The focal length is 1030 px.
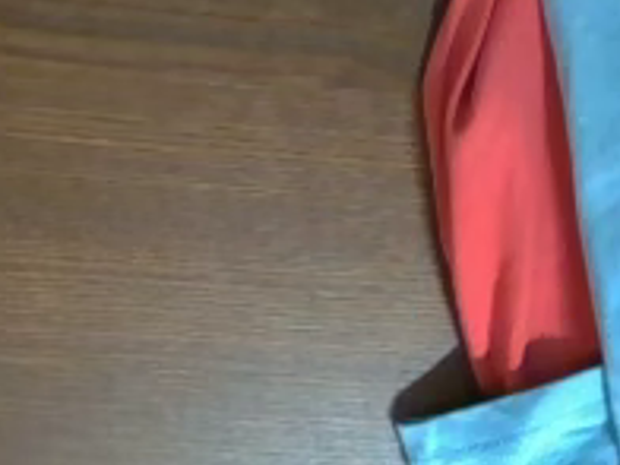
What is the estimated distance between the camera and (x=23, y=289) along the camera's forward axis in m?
0.343

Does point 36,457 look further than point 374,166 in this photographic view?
No

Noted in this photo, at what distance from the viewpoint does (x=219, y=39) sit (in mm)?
356

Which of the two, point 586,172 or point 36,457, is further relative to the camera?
point 586,172

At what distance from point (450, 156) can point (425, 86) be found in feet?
0.093

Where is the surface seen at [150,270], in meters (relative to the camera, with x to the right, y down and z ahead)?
(-0.056, 0.013, 0.356)

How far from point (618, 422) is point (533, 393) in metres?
0.033

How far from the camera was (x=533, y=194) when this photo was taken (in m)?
0.382

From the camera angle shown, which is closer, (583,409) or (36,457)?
(36,457)

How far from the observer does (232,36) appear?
357 millimetres

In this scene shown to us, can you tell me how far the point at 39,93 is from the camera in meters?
0.339

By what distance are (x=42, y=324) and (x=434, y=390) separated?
0.481 feet

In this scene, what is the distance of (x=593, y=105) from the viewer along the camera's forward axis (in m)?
0.380

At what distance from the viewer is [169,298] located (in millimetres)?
358

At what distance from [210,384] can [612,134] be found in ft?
0.556

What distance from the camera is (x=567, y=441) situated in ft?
1.264

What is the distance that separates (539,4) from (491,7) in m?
0.018

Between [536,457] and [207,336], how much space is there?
126 millimetres

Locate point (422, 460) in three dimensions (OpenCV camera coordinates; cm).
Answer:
(3.9, 8.2, 38.4)

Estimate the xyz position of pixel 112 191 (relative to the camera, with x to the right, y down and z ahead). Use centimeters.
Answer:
(-6.9, -1.4, 34.9)

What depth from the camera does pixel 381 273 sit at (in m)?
0.381
